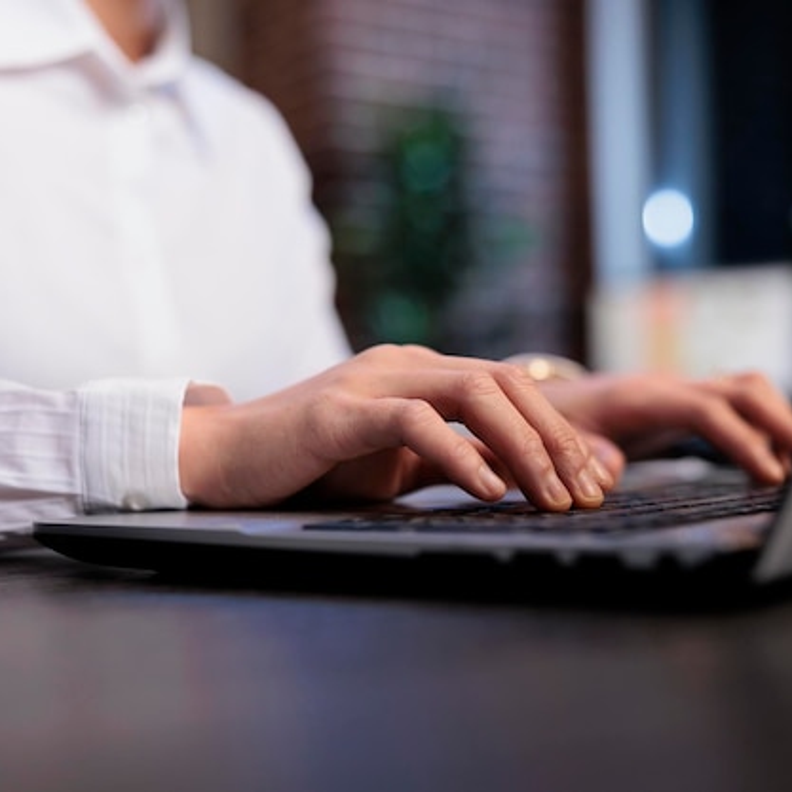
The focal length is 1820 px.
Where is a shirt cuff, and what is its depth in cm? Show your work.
Location: (132, 443)
Edges: (132, 380), (132, 509)
Size in the image = 509 - 380 = 129 px
Physical size ≈ 5.2 cm
Distance from the camera = focal length · physical size / size in the image = 1820 · 5.2 / 129 = 73.4 cm
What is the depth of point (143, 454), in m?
0.728
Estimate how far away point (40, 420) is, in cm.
74.6
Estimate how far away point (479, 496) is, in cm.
66.1
